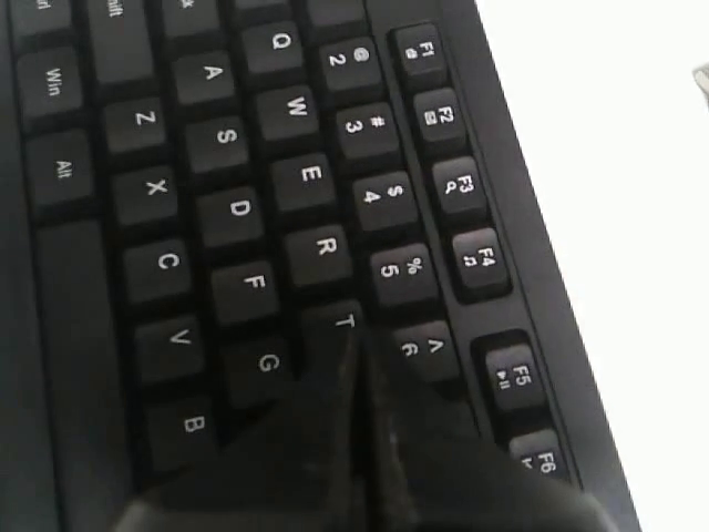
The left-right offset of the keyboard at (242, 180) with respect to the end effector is 2.9 cm left.
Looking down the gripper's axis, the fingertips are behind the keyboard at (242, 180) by 3.2 cm.
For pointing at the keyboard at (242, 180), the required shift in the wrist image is up.
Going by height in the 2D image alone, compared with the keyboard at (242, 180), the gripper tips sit lower.
